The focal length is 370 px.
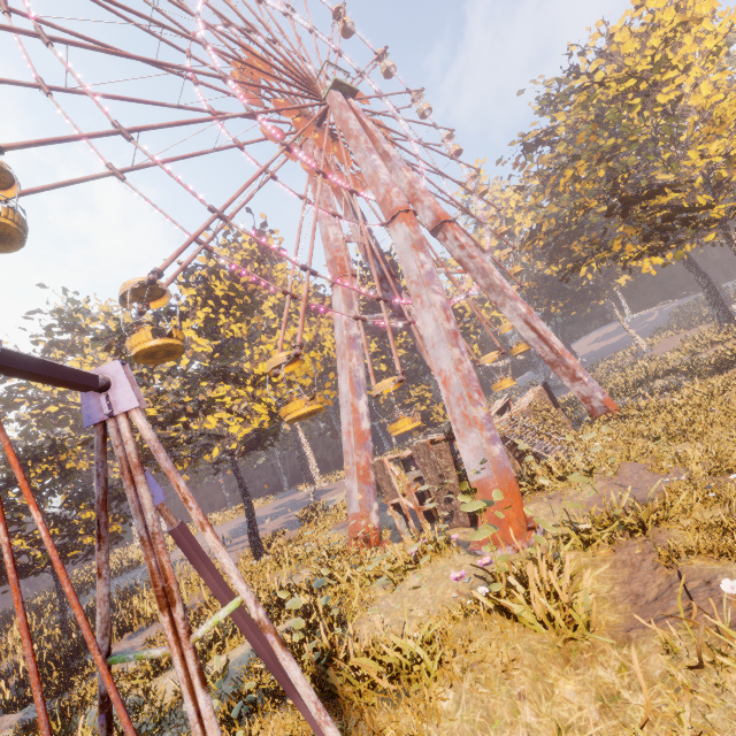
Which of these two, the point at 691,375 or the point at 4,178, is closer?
the point at 4,178

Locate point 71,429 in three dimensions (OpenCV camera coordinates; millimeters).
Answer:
(-35607, 7398, 44250)

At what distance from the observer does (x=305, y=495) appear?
4747 centimetres

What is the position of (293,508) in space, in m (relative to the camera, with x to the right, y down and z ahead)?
(-7.87, 14.94, 39.03)

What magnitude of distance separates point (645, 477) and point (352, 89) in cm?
2798

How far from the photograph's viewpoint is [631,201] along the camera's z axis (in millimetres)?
17422

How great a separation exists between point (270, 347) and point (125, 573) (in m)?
28.3

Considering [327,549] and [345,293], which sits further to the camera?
[345,293]

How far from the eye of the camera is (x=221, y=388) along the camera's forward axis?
21906 millimetres

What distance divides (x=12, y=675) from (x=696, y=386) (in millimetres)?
38559

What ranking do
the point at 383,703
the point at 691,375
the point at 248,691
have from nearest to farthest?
the point at 383,703 < the point at 248,691 < the point at 691,375

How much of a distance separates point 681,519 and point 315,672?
8.90 meters

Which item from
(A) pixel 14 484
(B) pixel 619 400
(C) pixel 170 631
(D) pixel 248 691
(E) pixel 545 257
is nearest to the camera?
(C) pixel 170 631

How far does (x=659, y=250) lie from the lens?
62.9 feet

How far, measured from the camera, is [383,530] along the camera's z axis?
21.0 m

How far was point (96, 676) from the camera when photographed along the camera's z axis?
14922mm

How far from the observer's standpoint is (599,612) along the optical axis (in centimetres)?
746

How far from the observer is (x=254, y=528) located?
23.8 metres

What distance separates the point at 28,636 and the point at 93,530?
2889cm

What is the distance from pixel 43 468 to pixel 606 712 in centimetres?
2827

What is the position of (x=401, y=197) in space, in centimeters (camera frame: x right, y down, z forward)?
(188, -948, 2042)

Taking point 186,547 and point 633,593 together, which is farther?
point 633,593

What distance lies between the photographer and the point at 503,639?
6430 mm
